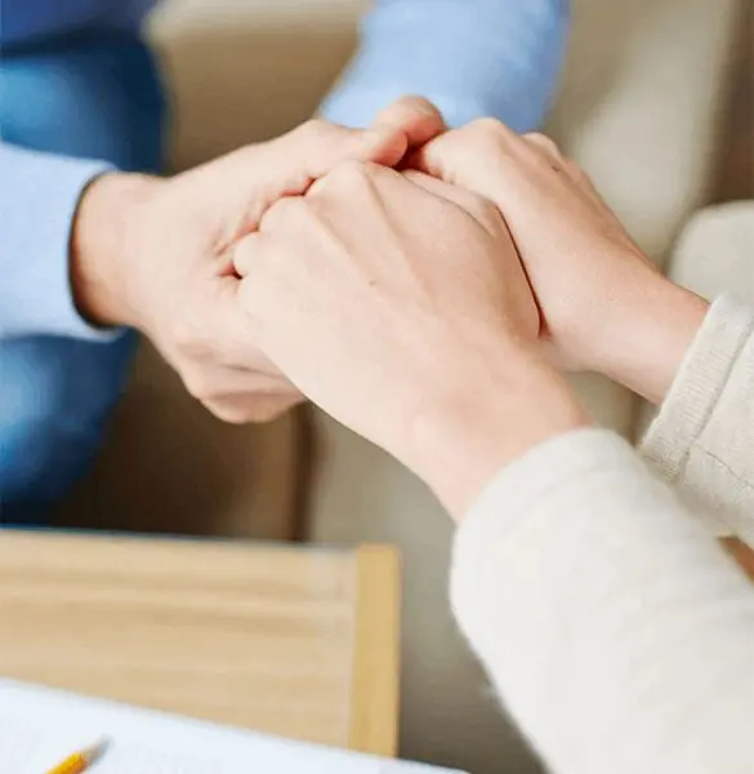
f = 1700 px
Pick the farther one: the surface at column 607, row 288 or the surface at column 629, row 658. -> surface at column 607, row 288
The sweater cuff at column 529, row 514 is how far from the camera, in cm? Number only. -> 66.1
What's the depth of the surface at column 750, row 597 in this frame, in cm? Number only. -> 64.9
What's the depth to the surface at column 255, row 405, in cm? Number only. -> 98.9
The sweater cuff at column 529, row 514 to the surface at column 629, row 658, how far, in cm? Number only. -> 6.8
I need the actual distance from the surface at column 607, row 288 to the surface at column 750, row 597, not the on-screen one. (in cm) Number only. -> 24.7
